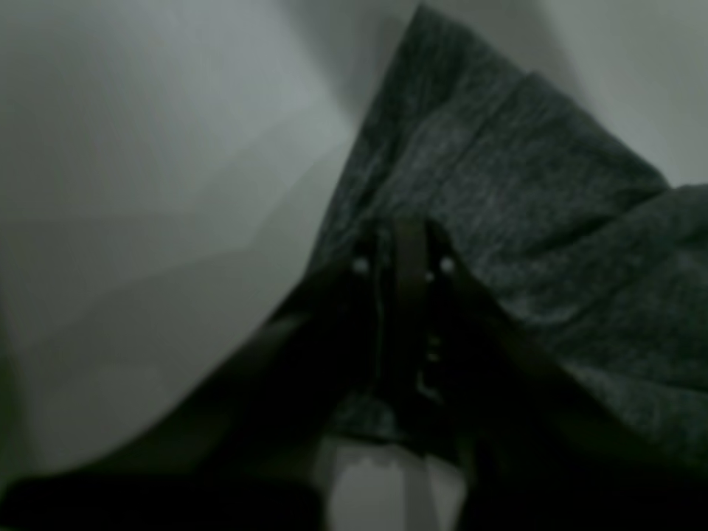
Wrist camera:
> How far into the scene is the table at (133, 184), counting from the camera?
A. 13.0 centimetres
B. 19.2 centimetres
A
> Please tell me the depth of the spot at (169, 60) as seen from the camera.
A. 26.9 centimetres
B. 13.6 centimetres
B
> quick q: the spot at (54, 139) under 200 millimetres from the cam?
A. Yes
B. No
A
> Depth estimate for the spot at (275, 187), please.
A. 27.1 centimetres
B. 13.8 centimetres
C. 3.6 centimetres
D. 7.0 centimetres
B
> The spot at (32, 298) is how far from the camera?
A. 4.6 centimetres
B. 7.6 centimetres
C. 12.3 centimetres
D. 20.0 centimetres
C
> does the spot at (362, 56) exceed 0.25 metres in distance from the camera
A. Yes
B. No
B
